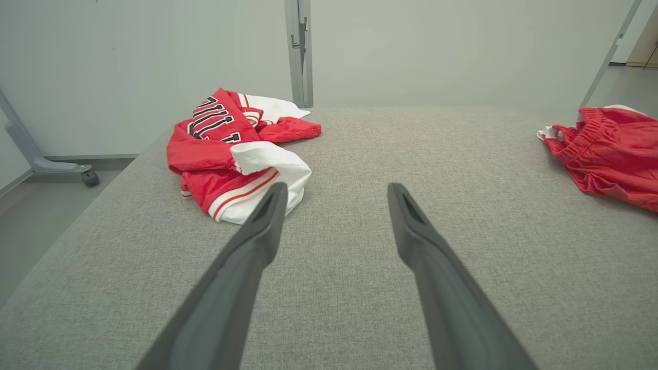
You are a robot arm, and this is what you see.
**Question:** Estimate how far from the lens point (214, 95) is. In millimetres, please. Reply in plain English.
**Answer:** 370 millimetres from the camera.

**Question:** Is it the case that point (276, 63) is closer to the camera than point (102, 225)?
**Answer:** No

**Question:** Camera distance of point (143, 340) (millimetres)? Reply in plain English.
**Answer:** 177 millimetres.

**Question:** What is the distance between the camera and point (245, 172) (millimetres)? Reply in plain English.
**Answer:** Roughly 238 millimetres.

**Question:** Depth of point (103, 339) from the viewer (millimetres)? Reply in plain English.
**Answer:** About 177 millimetres from the camera.

**Question:** Find the depth of point (252, 65). In millimetres, please. Reply in plain English.
**Answer:** The depth is 705 millimetres.

